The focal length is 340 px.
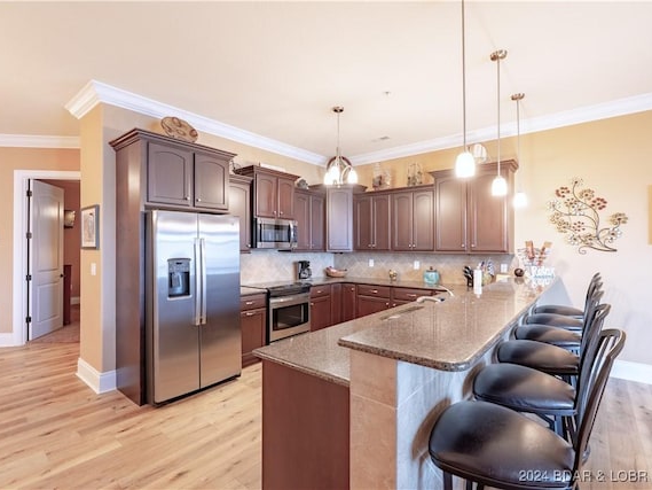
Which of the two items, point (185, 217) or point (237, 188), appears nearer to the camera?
point (185, 217)

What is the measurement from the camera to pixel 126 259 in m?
3.09

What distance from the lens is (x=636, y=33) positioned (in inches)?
99.7

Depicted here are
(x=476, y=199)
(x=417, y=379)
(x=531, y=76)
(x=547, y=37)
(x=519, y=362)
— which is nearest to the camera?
(x=417, y=379)

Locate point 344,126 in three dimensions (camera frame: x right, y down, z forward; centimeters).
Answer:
(23, -150, 434)

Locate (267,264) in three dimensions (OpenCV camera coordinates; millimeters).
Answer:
(-857, 285, 4930)

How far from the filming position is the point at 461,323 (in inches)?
61.9

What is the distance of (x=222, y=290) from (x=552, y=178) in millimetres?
3979

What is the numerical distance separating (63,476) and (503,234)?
180 inches

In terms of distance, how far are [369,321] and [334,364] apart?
0.82m

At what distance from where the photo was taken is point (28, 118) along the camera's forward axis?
3.91m

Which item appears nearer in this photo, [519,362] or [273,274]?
[519,362]

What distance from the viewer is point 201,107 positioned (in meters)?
3.67

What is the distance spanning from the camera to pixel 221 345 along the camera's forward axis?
338cm

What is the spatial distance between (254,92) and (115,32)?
4.07 ft

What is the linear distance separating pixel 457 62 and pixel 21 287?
20.2 feet

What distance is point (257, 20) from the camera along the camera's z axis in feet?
7.51

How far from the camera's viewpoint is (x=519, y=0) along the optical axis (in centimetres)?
217

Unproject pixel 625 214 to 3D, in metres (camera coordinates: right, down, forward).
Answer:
(3.16, -0.33, 3.69)

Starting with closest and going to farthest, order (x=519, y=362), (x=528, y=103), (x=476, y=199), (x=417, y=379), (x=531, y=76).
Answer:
(x=417, y=379) → (x=519, y=362) → (x=531, y=76) → (x=528, y=103) → (x=476, y=199)

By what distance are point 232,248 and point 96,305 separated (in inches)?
55.5

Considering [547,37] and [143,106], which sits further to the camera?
[143,106]

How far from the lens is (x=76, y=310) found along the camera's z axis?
7.32 metres
